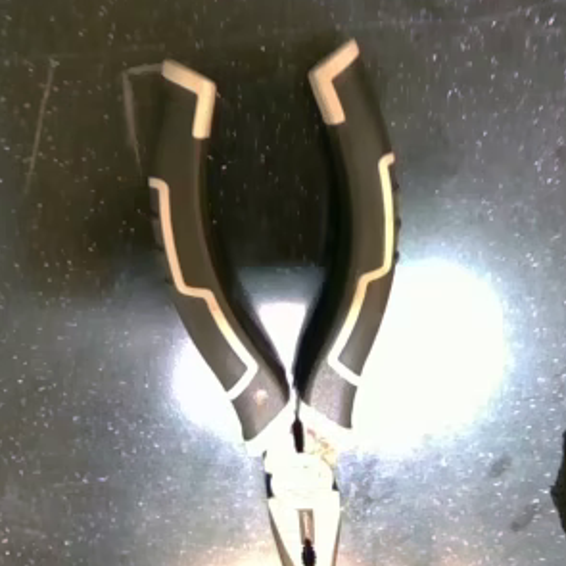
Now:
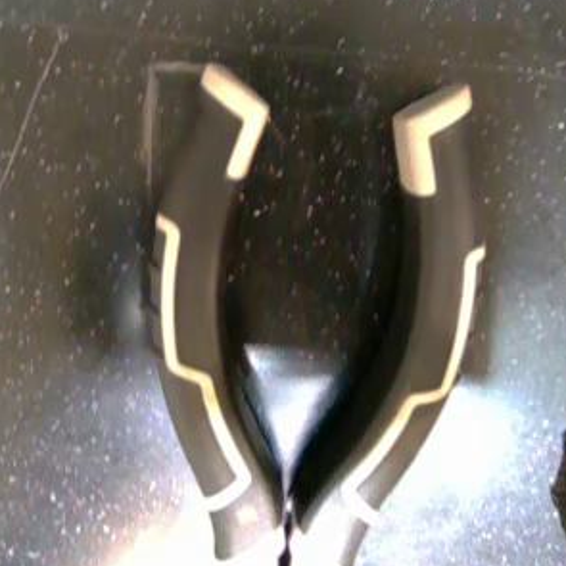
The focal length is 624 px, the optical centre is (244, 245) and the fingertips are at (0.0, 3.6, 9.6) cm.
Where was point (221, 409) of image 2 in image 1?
[225, 316]
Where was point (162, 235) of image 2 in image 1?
[155, 191]
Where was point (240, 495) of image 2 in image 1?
[252, 380]
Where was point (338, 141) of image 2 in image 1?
[272, 101]
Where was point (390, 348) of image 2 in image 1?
[343, 248]
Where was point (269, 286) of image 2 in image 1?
[244, 222]
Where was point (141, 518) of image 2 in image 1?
[181, 431]
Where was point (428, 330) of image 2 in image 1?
[364, 223]
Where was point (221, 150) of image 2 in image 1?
[186, 120]
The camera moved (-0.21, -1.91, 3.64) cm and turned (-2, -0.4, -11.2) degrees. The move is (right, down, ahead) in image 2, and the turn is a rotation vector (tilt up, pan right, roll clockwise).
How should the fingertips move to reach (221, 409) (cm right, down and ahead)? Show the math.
Match in image 1: (225, 316)
Lens distortion: small
With the camera's turn undone = (225, 316) rotated by (2, 0.4, 11.2) degrees = (218, 290)
Shift in y = 290 - 409 = -119 px
Pixels from centre = 290 - 245 = 45 px
Depth = (focal length · move down - pixels from centre · move ahead) / shift = (624 · (-1.91) - 45 · 3.64) / (-119) = (-1191.84 - 163.8) / (-119) = -1355.64 / (-119) = 11.4 cm
Right of the camera = (x - centre x) · depth / focal length = (221 - 244) · 11.4 / 624 = -0.4 cm
Down from the camera = (y - centre y) · depth / focal length = (409 - 245) · 11.4 / 624 = 3.0 cm
From the fingertips = (right, down, depth) - fingertips = (-0.4, 3.0, 11.4) - (0.0, 3.6, 9.6) = (-0.4, -0.6, 1.8) cm
Between the fingers? no
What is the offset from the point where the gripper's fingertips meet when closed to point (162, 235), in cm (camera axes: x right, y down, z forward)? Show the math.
Match in image 1: (155, 191)
Lens distortion: small
With the camera's turn undone = (155, 191) rotated by (2, 0.4, 11.2) degrees = (173, 153)
Shift in y = 153 - 235 = -82 px
Pixels from centre = 153 - 245 = -92 px
Depth = (focal length · move down - pixels from centre · move ahead) / shift = (624 · (-1.91) - (-92) · 3.64) / (-82) = (-1191.84 - (-334.88)) / (-82) = -856.96 / (-82) = 10.5 cm
Right of the camera = (x - centre x) · depth / focal length = (162 - 244) · 10.5 / 624 = -1.4 cm
Down from the camera = (y - centre y) · depth / focal length = (235 - 245) · 10.5 / 624 = -0.2 cm
From the fingertips = (right, down, depth) - fingertips = (-1.4, -0.2, 10.5) - (0.0, 3.6, 9.6) = (-1.4, -3.8, 0.9) cm
Between the fingers? no
